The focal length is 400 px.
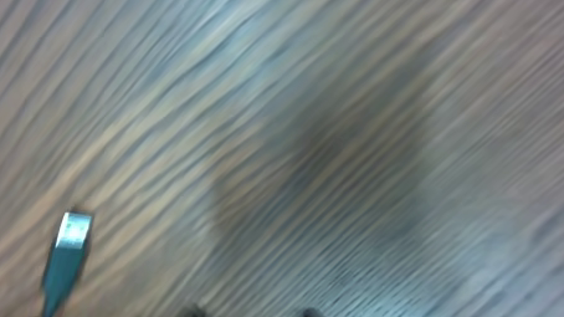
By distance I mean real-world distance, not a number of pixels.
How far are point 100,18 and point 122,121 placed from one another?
4.4cm

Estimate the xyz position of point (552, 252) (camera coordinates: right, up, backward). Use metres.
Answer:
(0.122, -0.043, -0.185)

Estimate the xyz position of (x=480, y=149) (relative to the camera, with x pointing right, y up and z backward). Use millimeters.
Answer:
(85, 4, -178)

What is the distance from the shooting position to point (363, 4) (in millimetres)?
169

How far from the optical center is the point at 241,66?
173 millimetres

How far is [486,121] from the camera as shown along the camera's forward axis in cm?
17.6

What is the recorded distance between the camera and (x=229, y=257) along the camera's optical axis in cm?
18.7

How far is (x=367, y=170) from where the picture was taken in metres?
0.180

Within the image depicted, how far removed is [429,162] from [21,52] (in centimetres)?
18.5

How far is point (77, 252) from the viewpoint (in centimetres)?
18.7

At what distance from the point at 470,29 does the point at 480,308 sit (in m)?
0.126

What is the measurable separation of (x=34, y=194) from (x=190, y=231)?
77 millimetres

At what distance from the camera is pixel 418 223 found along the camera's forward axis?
184 mm

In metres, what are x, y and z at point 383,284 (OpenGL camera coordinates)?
(0.047, -0.059, -0.189)

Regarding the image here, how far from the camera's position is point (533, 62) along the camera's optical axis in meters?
0.172

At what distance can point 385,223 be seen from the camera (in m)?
0.184

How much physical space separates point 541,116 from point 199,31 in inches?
5.83

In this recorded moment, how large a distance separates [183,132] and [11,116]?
8.0cm
